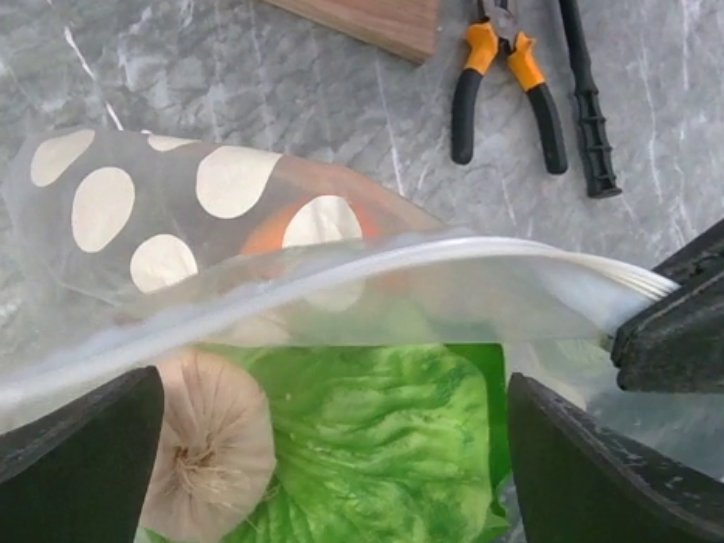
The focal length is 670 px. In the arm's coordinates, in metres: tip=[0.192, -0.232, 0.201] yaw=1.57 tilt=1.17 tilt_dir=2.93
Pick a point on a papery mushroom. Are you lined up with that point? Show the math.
Papery mushroom: at (210, 452)
Going straight down, the gripper lands at: (263, 404)
Error right in the image ≈ -0.013 m
Error up in the image ≈ -0.013 m
Image right, in the arm's axes = (cos(yaw), sin(yaw)) = (cos(1.57), sin(1.57)) = (0.001, 1.000)
Image up, in the arm's axes = (-sin(yaw), cos(yaw)) = (-1.000, 0.001)
Move = error right × image right + error up × image up = -0.013 × (0.001, 1.000) + (-0.013) × (-1.000, 0.001) = (0.013, -0.013) m
Goal = tip + move = (0.192, -0.232) + (0.013, -0.013) = (0.205, -0.245) m
Distance to move = √(0.013² + (-0.013)²) = 0.018 m
Lined up (within 0.02 m)? 0.018 < 0.02, so yes
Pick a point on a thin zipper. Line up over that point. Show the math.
Thin zipper: at (450, 258)
Going straight down, the gripper lands at: (263, 404)
Error right in the image ≈ -0.006 m, ignoring height (the point only appears right of the landing spot because of the viewpoint)
Error up in the image ≈ 0.013 m
Image right, in the arm's axes = (cos(yaw), sin(yaw)) = (cos(1.57), sin(1.57)) = (0.001, 1.000)
Image up, in the arm's axes = (-sin(yaw), cos(yaw)) = (-1.000, 0.001)
Move = error right × image right + error up × image up = -0.006 × (0.001, 1.000) + 0.013 × (-1.000, 0.001) = (-0.013, -0.006) m
Goal = tip + move = (0.192, -0.232) + (-0.013, -0.006) = (0.179, -0.238) m
Distance to move = √((-0.013)² + (-0.006)²) = 0.014 m
Lined up before moving (within 0.02 m)? 0.014 < 0.02, so yes
